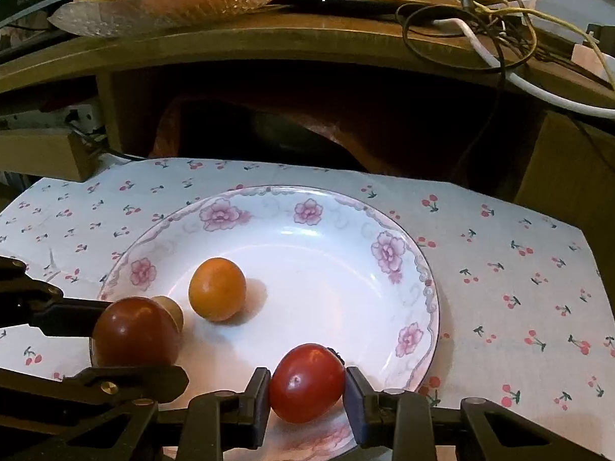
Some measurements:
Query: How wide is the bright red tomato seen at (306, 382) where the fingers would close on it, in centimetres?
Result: 3 cm
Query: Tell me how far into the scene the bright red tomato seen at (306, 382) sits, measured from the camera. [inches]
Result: 5 in
